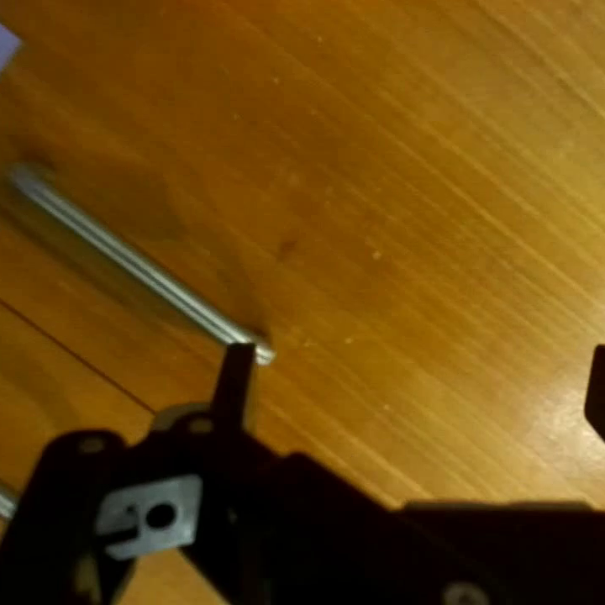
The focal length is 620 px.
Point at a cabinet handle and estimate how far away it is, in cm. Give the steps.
Location: (223, 328)
Endpoints: (11, 170), (270, 361)
Size in the image = √((270 − 11)² + (361 − 170)²) = 322 px
Real size ≈ 11.1 cm
Depth = focal length × real size ÷ size in the image = 620 × 11.1 ÷ 322 = 21.4 cm
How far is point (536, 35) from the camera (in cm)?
22.3
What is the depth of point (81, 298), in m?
0.220
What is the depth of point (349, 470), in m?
0.230
